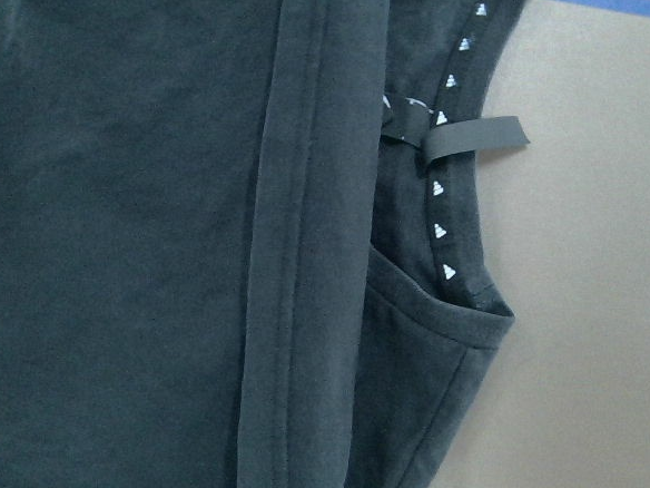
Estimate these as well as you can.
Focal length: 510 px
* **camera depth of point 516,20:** 25.0 cm.
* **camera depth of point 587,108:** 25.3 cm.
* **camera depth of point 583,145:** 25.0 cm.
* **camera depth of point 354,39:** 23.6 cm.
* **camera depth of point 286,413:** 21.6 cm.
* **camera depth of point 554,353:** 23.7 cm.
